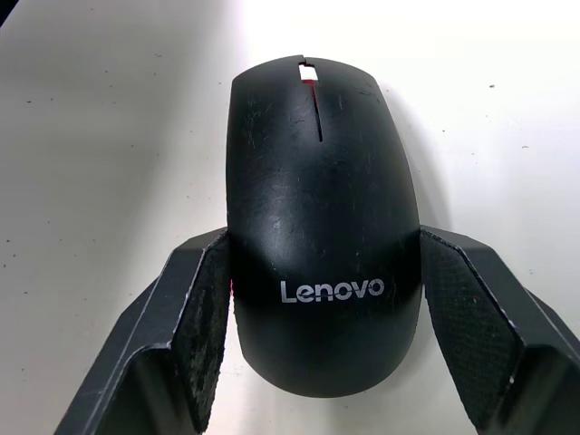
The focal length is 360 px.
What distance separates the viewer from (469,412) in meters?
0.07

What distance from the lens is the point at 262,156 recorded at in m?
0.10

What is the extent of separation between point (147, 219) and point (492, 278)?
0.13 meters

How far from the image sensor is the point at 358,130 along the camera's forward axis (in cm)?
10.5

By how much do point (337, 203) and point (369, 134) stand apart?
29 millimetres

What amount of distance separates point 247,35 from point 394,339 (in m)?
0.16

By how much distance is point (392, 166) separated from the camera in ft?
0.35

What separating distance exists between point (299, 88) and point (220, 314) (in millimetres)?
70

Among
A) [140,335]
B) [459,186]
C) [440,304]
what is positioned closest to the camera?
[140,335]

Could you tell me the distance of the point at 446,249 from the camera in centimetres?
7.7

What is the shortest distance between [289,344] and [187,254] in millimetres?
34

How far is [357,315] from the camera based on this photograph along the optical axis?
8.4cm

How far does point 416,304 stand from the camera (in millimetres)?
95

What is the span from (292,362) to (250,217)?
0.04 metres

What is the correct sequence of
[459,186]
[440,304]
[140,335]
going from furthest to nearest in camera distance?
[459,186] > [440,304] > [140,335]

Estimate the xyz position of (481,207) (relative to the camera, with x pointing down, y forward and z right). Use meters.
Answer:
(-0.003, 0.139, 0.075)

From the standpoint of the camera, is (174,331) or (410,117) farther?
(410,117)

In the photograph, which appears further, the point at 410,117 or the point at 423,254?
the point at 410,117

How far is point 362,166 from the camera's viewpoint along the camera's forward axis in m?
0.10

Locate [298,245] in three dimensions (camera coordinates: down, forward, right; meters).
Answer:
(0.007, 0.086, 0.002)

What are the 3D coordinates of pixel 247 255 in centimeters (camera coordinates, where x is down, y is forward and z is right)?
(1.0, 8.9, -1.1)

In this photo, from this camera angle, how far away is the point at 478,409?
6.6 centimetres

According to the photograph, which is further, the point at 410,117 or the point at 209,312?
the point at 410,117
